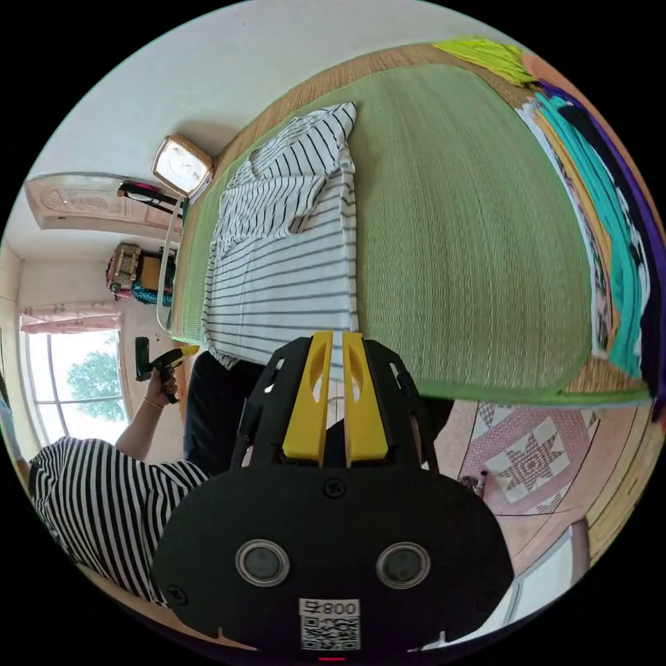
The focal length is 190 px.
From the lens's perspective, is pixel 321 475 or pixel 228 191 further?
pixel 228 191

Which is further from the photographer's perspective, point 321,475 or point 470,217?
point 470,217

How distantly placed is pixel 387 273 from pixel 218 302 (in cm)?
47.4

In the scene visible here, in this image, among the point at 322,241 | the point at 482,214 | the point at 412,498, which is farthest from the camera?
the point at 322,241

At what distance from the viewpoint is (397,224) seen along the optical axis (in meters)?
0.218

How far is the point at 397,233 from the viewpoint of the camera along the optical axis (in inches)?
8.62

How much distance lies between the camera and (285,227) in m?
0.320

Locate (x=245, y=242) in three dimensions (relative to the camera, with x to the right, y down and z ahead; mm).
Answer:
(-214, -240, 417)

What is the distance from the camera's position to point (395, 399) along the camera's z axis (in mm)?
76

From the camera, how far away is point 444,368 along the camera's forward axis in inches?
7.53

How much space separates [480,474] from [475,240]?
0.980 m

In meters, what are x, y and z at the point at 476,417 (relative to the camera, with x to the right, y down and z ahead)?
(0.597, 0.320, 0.635)

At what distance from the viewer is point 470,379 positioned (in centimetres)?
17.5

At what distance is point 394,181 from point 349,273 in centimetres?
15.7

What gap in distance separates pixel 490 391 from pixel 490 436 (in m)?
0.742

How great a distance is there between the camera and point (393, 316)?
0.226 metres

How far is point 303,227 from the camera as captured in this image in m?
0.308

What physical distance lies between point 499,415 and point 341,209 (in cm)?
89.4

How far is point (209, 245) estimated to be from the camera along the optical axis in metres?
0.588

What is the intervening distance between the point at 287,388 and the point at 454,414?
0.863 m

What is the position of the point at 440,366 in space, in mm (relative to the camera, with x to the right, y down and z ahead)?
(119, 29, 194)

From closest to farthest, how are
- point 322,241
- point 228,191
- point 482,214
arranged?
point 482,214, point 322,241, point 228,191

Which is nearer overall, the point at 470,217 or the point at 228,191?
the point at 470,217
